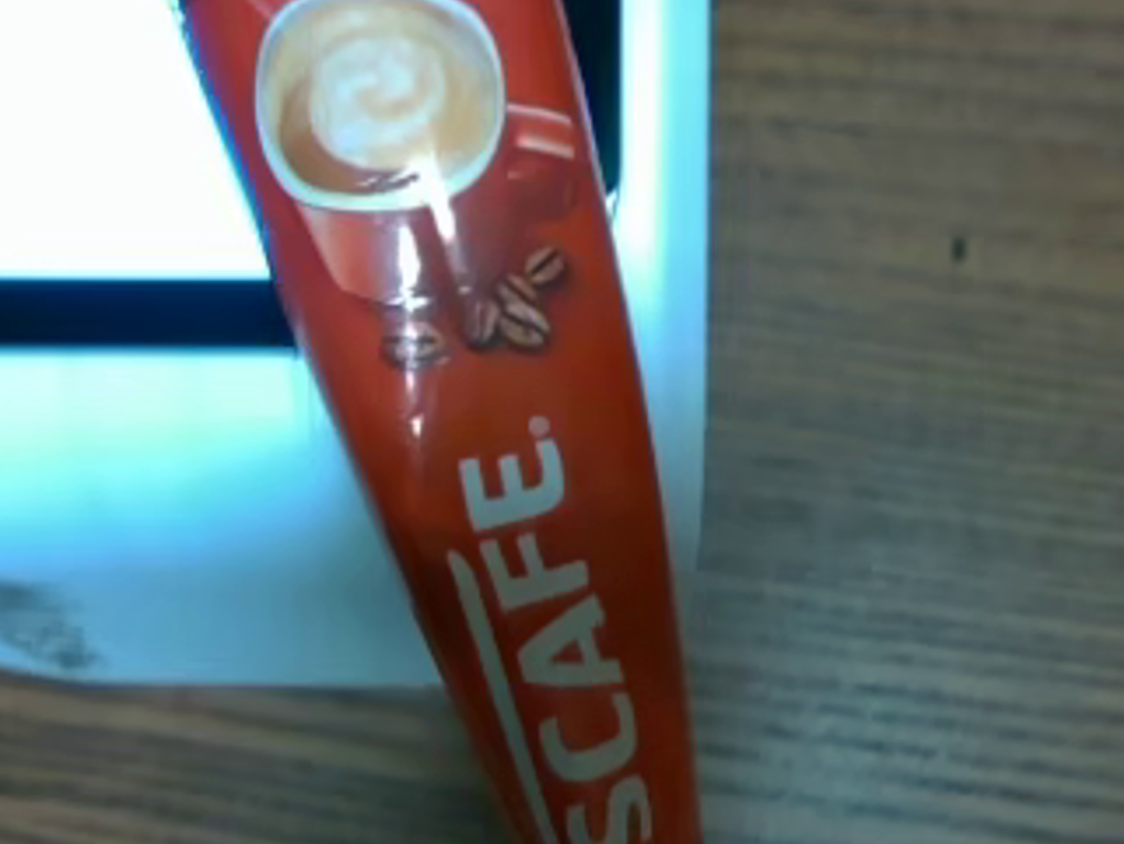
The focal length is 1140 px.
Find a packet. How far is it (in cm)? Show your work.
Position in the image: (372, 5)
Endpoints: (349, 441), (631, 338)
Size in pixels = √((631 − 349)² + (441 − 338)²) = 300 px
Real size ≈ 2.0 cm
Depth = focal length × real size / size in pixels = 1140 × 2.0 / 300 = 7.6 cm
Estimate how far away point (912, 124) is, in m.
0.173
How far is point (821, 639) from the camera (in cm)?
15.4
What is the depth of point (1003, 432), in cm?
16.2
